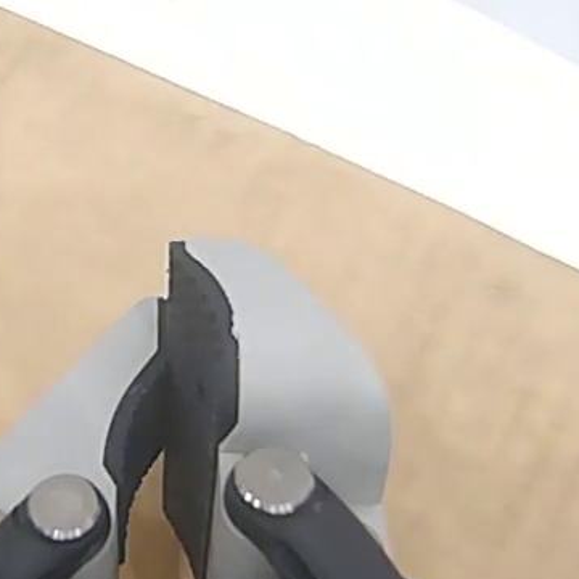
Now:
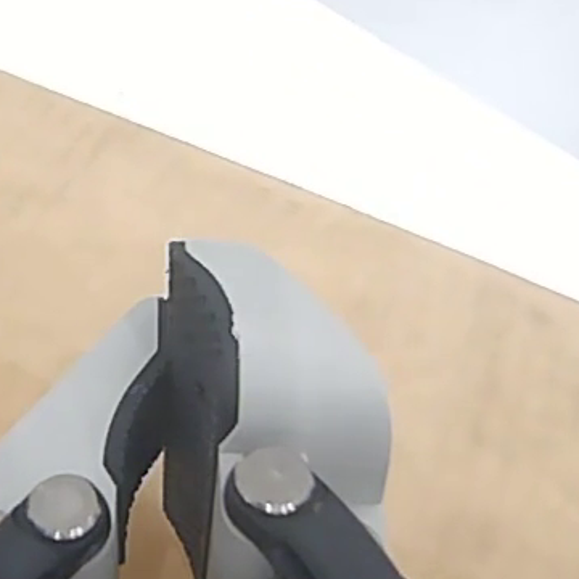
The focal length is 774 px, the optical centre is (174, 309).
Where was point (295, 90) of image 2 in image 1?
[344, 55]
